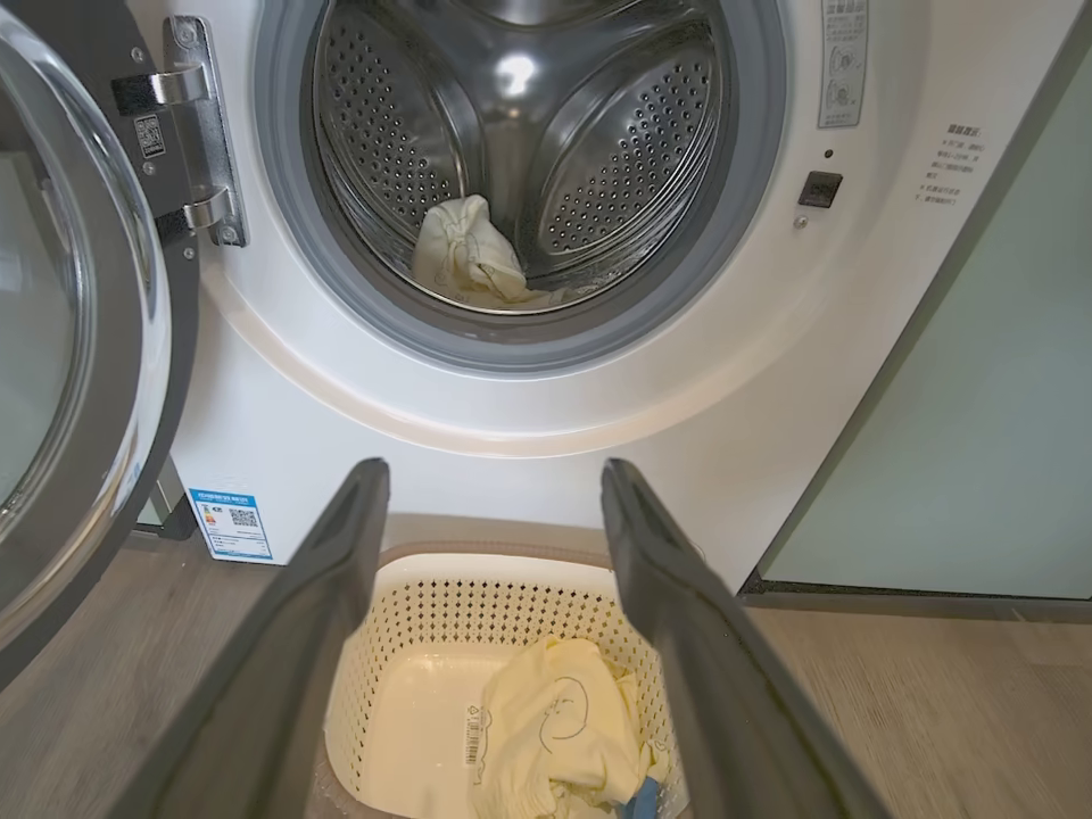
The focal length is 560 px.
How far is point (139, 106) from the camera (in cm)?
29.1
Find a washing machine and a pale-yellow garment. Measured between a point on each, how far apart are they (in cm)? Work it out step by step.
Washing machine: at (726, 155), depth ≈ 35.5 cm
Pale-yellow garment: at (564, 752), depth ≈ 45.6 cm
Difference in the image plane ≈ 46.0 cm
Depth difference = 45.6 − 35.5 = 10.1 cm
Straight-line distance = √(difference in the image plane² + depth difference²) = √(46.0² + 10.1²) = 47.1 cm
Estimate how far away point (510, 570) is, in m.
0.541
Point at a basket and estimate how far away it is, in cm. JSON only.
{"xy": [463, 606], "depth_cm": 56.9}
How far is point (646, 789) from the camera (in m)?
0.441
